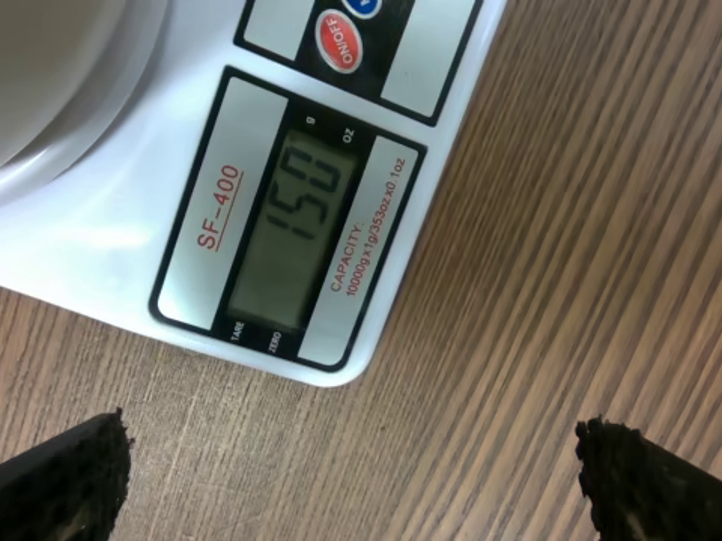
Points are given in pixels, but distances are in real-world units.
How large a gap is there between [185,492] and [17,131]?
122 millimetres

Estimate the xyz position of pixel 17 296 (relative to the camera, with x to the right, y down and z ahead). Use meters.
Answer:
(-0.105, 0.008, 0.149)

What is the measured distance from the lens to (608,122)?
147mm

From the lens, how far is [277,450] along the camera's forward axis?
0.158 m

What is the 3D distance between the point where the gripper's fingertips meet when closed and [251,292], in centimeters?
5.5

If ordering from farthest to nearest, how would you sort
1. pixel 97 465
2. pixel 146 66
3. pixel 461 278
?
1. pixel 461 278
2. pixel 146 66
3. pixel 97 465

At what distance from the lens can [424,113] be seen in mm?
130

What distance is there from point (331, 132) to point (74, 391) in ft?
0.374

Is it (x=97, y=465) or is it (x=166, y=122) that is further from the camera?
(x=166, y=122)

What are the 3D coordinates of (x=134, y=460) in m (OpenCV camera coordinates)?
(-0.073, 0.061, 0.157)

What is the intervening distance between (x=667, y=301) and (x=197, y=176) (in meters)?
0.148

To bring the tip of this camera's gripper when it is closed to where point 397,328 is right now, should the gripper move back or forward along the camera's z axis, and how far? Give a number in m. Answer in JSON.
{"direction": "forward", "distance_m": 0.059}

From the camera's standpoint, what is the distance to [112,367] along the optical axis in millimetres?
153

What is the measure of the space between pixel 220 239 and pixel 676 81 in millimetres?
143

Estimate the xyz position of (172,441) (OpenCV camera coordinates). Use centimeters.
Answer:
(-6.1, 5.5, 15.7)

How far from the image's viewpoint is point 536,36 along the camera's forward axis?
0.143 meters

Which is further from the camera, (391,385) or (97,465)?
(391,385)

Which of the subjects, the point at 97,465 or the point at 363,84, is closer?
the point at 97,465

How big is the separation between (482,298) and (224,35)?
0.339ft

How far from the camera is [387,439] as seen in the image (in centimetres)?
15.9

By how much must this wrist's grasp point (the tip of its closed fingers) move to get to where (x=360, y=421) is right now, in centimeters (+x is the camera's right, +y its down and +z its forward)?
(-0.1, 1.5, 6.3)

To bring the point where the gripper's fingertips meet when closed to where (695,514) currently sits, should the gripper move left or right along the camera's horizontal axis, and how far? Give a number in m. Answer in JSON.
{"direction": "right", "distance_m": 0.047}

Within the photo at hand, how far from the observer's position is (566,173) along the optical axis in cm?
14.9

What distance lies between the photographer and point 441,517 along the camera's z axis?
164 mm

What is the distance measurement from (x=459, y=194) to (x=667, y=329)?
8.2 cm

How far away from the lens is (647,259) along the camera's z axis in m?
0.154

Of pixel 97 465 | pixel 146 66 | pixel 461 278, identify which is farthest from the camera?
pixel 461 278
